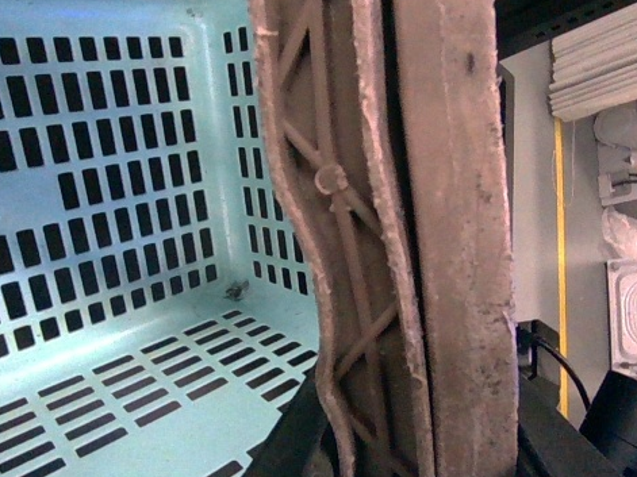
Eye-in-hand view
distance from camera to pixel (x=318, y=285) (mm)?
Somewhere near 77 mm.
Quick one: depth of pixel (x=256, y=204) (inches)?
Approximately 14 in.
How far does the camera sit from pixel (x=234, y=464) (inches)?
10 in, roughly.
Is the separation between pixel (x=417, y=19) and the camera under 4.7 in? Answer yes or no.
Yes
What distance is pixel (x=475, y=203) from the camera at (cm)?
About 7 cm.
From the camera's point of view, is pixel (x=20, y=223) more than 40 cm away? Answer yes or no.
No
